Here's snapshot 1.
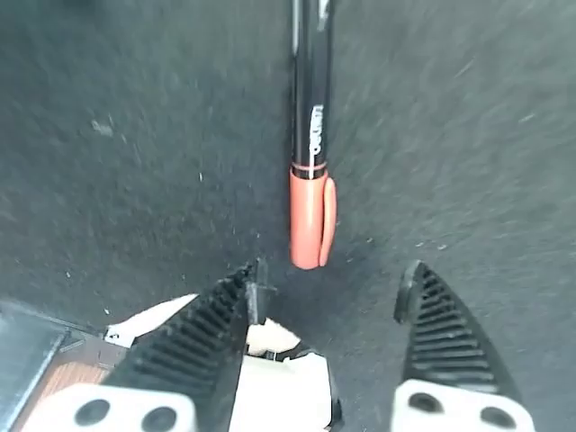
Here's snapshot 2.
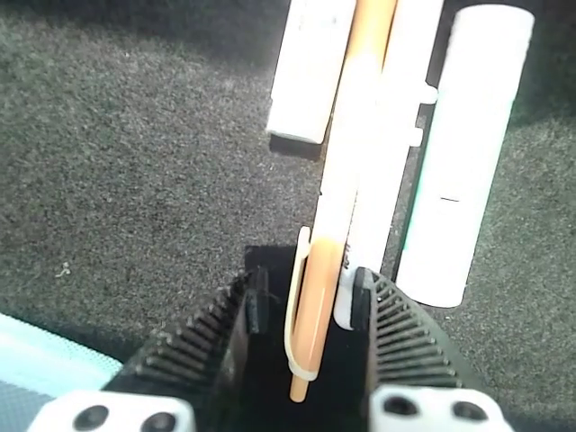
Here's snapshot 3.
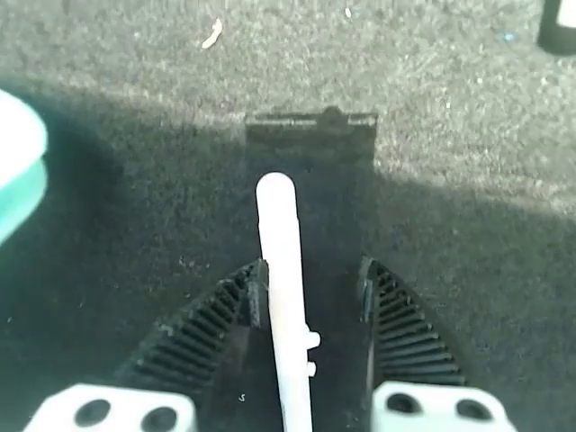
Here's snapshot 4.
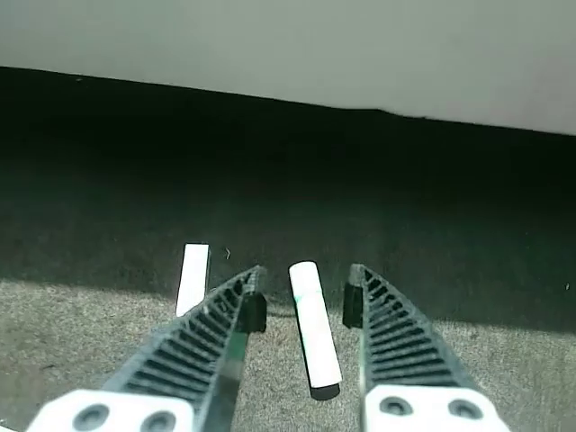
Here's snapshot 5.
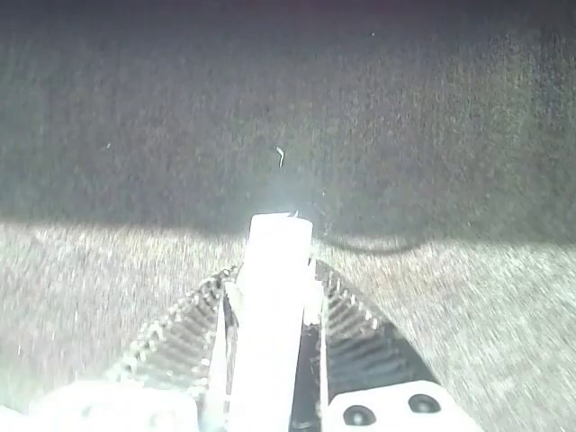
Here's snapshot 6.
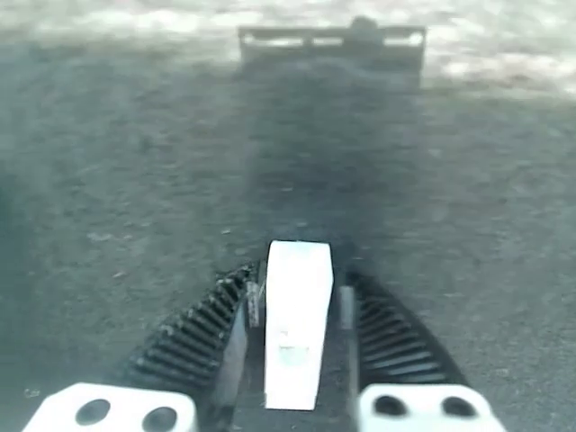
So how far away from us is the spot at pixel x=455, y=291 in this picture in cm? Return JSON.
{"answer_cm": 12.2}
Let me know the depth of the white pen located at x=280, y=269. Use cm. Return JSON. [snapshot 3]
{"answer_cm": 12.9}
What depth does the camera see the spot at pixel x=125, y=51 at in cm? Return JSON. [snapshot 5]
{"answer_cm": 20.1}
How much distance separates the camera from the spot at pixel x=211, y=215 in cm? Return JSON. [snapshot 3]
{"answer_cm": 13.6}
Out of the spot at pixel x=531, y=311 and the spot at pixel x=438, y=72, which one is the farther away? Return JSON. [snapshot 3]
{"answer": "spot at pixel x=531, y=311"}
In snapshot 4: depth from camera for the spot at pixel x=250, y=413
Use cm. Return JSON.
{"answer_cm": 25.0}
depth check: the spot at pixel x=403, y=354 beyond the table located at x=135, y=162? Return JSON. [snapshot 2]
{"answer": false}
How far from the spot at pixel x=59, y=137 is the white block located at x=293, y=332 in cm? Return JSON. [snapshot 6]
{"answer_cm": 7.8}
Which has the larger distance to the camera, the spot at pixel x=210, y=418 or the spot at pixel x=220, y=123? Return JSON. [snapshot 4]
{"answer": "spot at pixel x=220, y=123"}
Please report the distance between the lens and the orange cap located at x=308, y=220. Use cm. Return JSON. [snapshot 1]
{"answer_cm": 14.8}
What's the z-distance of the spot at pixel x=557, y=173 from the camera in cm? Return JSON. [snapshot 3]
{"answer_cm": 12.8}
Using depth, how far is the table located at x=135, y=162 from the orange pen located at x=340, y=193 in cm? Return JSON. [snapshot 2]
{"answer_cm": 6.1}
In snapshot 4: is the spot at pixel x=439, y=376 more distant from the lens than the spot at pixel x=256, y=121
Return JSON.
{"answer": false}
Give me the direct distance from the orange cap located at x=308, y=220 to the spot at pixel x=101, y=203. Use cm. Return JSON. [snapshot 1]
{"answer_cm": 8.2}
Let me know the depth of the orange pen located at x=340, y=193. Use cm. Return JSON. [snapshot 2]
{"answer_cm": 12.0}
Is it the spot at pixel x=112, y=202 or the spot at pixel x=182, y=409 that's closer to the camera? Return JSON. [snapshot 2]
{"answer": "spot at pixel x=182, y=409"}
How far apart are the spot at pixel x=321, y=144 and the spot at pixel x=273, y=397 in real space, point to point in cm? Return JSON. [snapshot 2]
{"answer_cm": 8.9}
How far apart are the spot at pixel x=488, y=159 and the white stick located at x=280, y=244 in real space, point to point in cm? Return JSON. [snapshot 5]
{"answer_cm": 12.5}
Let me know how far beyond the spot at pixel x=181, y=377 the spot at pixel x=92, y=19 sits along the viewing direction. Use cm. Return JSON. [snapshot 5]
{"answer_cm": 11.2}
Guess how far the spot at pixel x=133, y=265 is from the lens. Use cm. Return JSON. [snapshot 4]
{"answer_cm": 28.8}
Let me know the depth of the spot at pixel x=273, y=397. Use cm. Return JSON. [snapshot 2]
{"answer_cm": 14.2}
